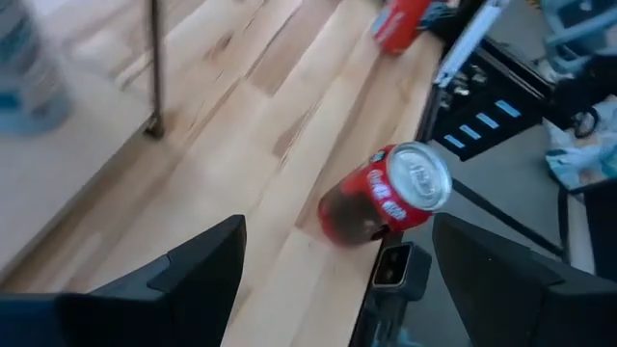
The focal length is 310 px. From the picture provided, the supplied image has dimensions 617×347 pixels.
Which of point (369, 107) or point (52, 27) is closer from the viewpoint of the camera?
point (52, 27)

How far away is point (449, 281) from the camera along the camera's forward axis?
94mm

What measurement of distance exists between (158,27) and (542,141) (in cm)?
258.0

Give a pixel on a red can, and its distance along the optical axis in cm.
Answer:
(387, 197), 22.5 cm

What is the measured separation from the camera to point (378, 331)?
0.938 ft

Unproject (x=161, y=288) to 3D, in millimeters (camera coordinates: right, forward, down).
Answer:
(-28, 59, 21)

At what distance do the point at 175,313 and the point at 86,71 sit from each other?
26.3cm

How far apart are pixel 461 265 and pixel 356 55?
40.8 cm

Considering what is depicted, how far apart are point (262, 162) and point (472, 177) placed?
1.692m

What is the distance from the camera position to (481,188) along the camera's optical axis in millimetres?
1719

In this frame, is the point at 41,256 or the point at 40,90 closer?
the point at 40,90

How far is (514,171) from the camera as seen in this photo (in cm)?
189.2

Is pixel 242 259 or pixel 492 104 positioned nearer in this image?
pixel 242 259

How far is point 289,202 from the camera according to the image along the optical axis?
32.0 cm

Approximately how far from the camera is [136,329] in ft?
0.163

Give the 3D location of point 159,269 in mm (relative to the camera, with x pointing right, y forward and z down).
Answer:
(-32, 67, 20)

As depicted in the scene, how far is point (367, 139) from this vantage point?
0.392 meters

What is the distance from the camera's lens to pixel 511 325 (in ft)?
0.228
